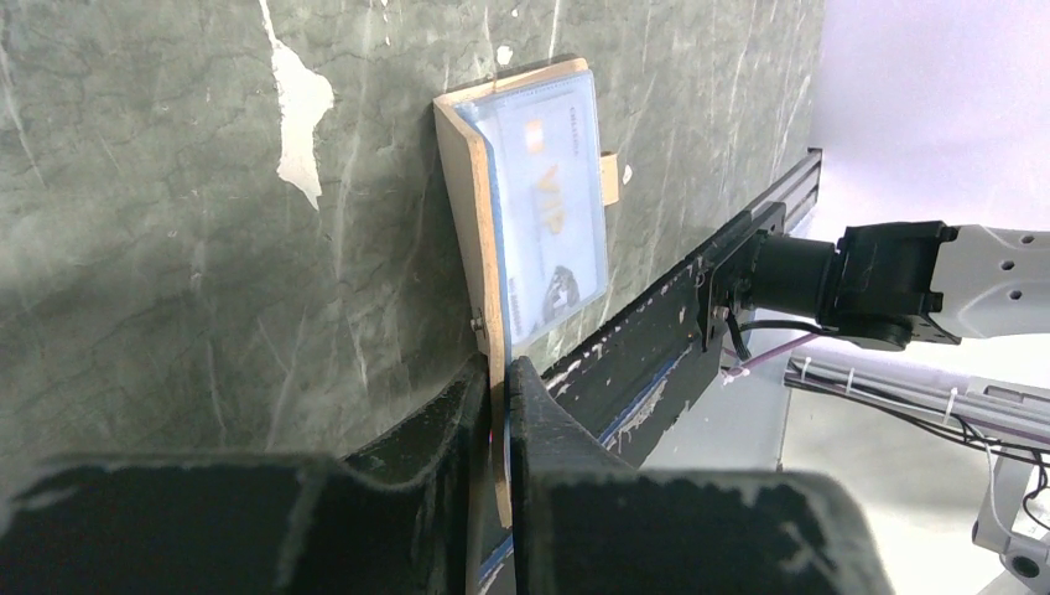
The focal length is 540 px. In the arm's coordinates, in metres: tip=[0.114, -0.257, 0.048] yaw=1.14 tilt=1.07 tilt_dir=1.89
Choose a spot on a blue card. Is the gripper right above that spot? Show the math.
Blue card: at (545, 211)
Spot straight below the gripper: (400, 334)
Offset right in the image ≈ 0.062 m
Offset up in the image ≈ 0.036 m
Image right, in the arm's axes = (cos(yaw), sin(yaw)) = (cos(1.14), sin(1.14)) = (0.418, 0.909)
Image up, in the arm's axes = (-sin(yaw), cos(yaw)) = (-0.909, 0.418)
Move = offset right × image right + offset up × image up = 0.062 × (0.418, 0.909) + 0.036 × (-0.909, 0.418) = (-0.007, 0.071) m
Target = tip + move = (0.114, -0.257) + (-0.007, 0.071) = (0.107, -0.186) m
Length of the move = √((-0.007)² + 0.071²) = 0.071 m
Lined up (within 0.02 m)? 0.071 ≥ 0.02, so no
